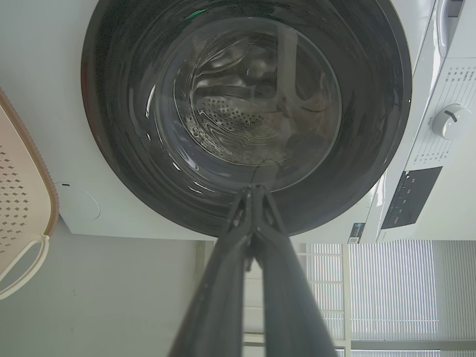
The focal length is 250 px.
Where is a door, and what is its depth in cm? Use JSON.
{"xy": [125, 155], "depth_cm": 44.0}
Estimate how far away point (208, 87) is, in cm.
45.9
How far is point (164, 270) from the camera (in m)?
1.279
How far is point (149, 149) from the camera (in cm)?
45.0
